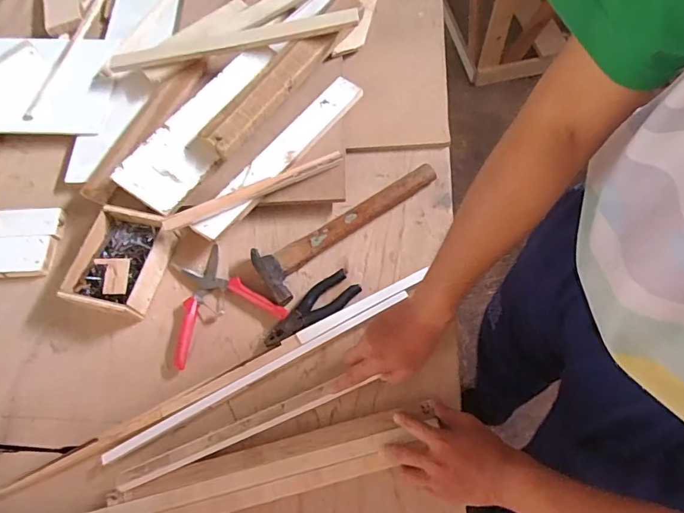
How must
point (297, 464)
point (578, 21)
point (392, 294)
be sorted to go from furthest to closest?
point (392, 294), point (297, 464), point (578, 21)

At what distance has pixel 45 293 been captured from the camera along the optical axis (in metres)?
0.654

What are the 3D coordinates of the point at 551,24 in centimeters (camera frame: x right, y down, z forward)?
(74.3, -82.0, 155.3)

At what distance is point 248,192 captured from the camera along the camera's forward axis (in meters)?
0.639

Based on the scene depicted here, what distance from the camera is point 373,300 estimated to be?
60.5cm

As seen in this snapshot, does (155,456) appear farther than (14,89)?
No

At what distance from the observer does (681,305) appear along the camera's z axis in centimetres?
30.0

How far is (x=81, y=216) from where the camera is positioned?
0.686 m

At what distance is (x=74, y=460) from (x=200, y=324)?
0.700ft

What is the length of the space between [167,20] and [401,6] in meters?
0.443

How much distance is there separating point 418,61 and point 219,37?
13.75 inches

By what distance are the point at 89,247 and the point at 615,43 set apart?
0.657 metres

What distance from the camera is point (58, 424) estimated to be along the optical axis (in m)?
0.590

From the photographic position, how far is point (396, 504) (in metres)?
0.514

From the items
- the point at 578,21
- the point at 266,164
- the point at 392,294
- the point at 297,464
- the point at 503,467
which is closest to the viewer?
the point at 578,21

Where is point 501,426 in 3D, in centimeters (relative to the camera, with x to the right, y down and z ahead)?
(44.0, 46.8, 121.3)

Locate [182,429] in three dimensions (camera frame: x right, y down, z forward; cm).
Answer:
(-20.3, 22.0, 57.5)

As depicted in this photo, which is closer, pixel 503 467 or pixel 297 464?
pixel 503 467

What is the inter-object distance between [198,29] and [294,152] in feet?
1.030

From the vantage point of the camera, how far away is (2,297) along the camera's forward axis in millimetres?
659

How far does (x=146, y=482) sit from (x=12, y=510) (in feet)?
0.543

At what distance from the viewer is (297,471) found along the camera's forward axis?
531 millimetres
